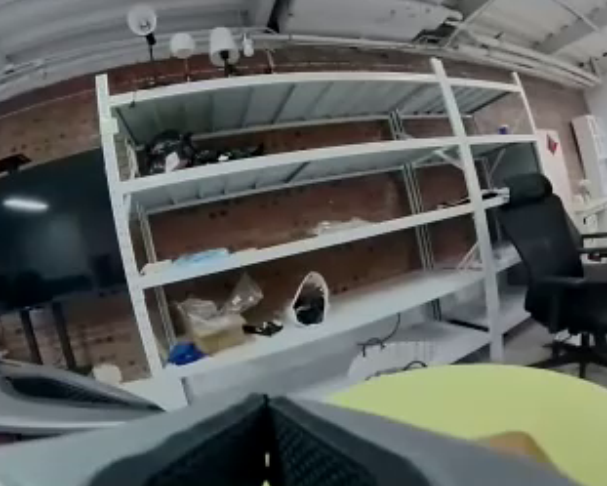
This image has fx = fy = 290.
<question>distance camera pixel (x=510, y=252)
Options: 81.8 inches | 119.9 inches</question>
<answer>81.8 inches</answer>
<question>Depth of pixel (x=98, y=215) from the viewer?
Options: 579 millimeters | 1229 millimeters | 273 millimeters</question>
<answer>1229 millimeters</answer>
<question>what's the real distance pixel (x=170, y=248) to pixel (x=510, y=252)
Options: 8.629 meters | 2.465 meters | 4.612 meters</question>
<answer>2.465 meters</answer>
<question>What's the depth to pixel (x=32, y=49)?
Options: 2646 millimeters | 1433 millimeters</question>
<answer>1433 millimeters</answer>
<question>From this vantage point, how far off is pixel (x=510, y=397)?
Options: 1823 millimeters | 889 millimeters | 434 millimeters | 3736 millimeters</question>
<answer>434 millimeters</answer>
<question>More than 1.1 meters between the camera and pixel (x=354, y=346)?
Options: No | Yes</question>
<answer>Yes</answer>
